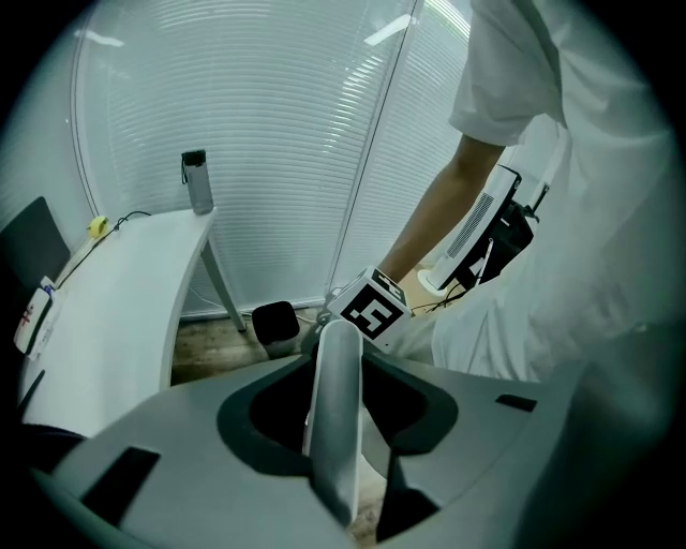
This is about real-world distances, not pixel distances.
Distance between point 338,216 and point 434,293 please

Around 805 mm.

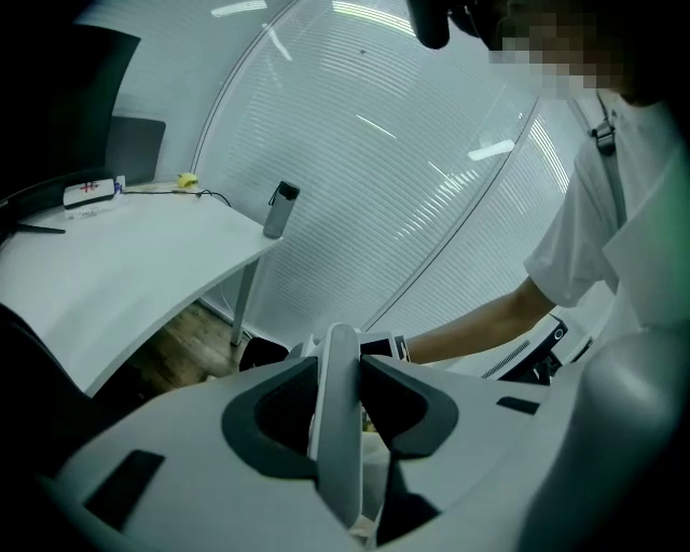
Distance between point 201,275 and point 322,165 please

Around 528 mm.

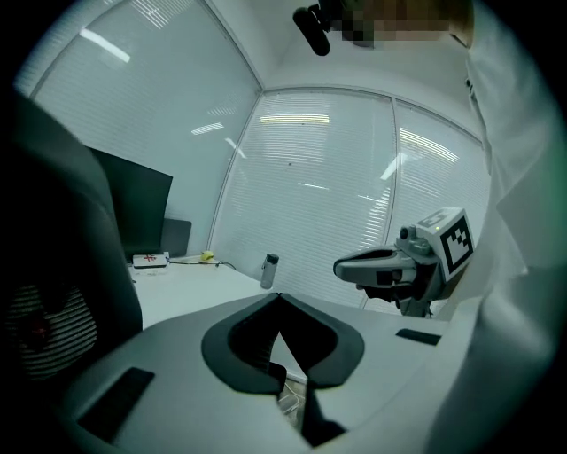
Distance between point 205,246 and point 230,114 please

Around 1065 mm.

